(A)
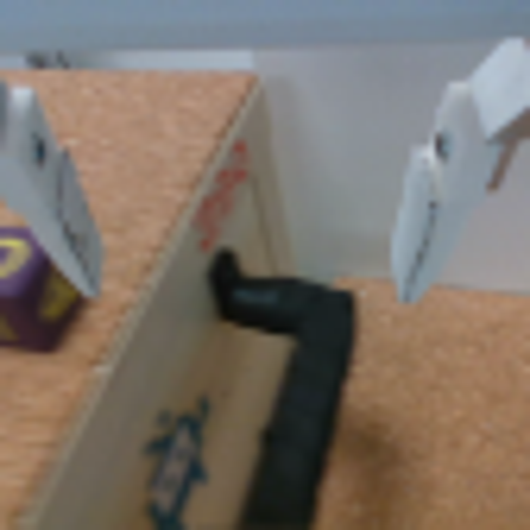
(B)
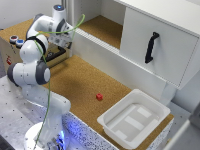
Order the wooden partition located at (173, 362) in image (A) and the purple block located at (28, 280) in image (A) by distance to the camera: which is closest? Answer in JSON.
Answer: {"answer": "purple block"}
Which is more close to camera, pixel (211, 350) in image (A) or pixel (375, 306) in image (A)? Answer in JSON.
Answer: {"answer": "pixel (211, 350) in image (A)"}
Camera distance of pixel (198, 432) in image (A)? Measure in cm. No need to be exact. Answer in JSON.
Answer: {"answer_cm": 36}
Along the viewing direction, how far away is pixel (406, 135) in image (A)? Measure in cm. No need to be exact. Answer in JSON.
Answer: {"answer_cm": 47}
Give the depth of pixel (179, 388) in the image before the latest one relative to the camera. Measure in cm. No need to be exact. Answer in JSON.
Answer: {"answer_cm": 33}
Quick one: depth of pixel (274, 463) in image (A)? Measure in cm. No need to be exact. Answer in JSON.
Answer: {"answer_cm": 28}
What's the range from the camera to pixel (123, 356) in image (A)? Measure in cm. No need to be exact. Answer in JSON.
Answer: {"answer_cm": 27}
